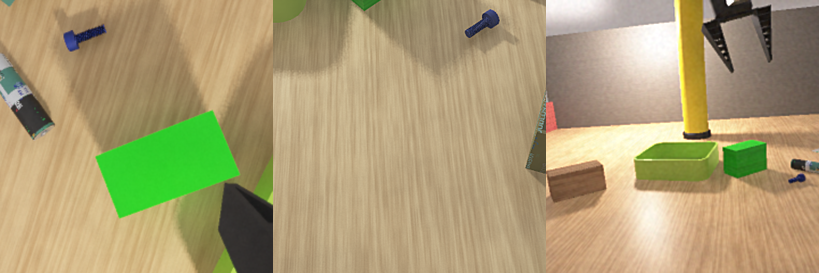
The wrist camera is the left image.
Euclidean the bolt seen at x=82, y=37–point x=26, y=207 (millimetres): 141
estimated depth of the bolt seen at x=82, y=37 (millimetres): 311
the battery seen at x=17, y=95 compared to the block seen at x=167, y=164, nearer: block
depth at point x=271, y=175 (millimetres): 290
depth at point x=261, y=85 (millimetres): 313
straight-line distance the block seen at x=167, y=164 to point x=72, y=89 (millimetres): 106
